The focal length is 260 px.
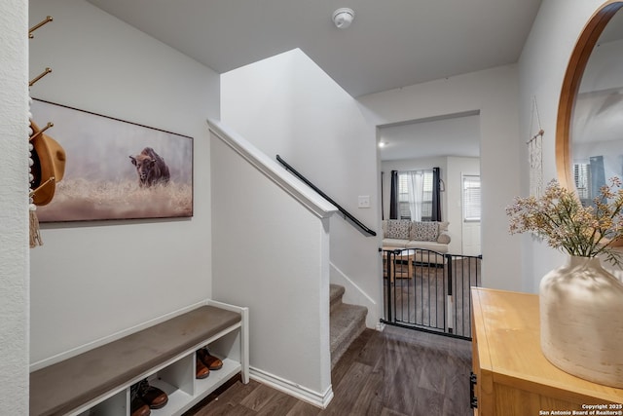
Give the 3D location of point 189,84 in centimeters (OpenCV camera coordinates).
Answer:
(-94, -95, 201)

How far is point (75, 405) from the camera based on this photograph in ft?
3.43

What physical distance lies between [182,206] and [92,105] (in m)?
0.77

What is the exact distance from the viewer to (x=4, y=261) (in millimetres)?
613

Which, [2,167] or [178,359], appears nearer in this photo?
[2,167]

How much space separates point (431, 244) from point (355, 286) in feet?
11.7

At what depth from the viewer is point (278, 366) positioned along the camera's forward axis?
1807 mm

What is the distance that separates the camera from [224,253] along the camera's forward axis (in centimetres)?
207

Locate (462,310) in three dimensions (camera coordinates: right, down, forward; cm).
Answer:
(159, 108, 275)

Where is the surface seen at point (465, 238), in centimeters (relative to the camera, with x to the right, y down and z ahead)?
(372, 73, 631)

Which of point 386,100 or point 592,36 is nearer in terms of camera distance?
point 592,36

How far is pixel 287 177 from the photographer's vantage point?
1.74 m

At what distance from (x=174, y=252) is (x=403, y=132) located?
12.6 ft

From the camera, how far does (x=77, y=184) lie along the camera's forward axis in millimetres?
1373

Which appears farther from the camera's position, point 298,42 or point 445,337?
point 445,337

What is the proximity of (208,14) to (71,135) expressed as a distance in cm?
102

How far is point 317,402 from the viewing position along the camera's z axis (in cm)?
164

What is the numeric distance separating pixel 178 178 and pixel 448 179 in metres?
6.16

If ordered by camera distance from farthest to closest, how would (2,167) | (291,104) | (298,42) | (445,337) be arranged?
(291,104) → (445,337) → (298,42) → (2,167)

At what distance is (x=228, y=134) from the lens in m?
2.01

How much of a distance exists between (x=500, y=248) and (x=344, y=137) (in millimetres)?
1760

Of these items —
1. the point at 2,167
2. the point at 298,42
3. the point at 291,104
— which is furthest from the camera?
the point at 291,104

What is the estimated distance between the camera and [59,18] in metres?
1.36
